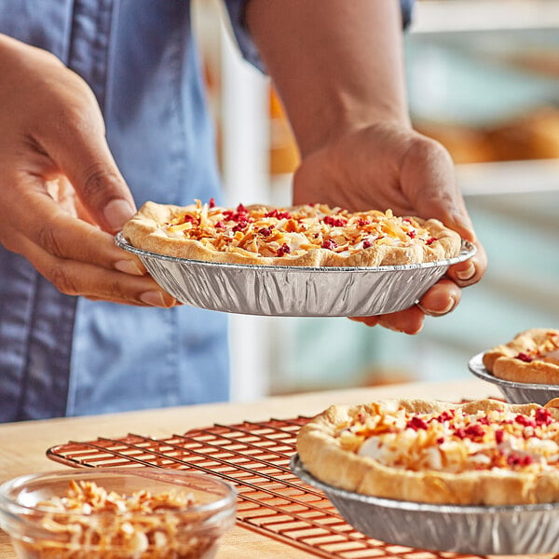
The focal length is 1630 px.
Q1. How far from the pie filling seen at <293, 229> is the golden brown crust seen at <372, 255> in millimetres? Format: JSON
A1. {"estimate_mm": 80}

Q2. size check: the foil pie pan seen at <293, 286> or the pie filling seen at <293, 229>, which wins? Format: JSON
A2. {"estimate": "foil pie pan"}

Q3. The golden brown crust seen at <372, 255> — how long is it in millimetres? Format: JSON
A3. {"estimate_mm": 197}

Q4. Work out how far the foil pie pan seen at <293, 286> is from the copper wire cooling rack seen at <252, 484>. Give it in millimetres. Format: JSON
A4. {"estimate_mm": 113}

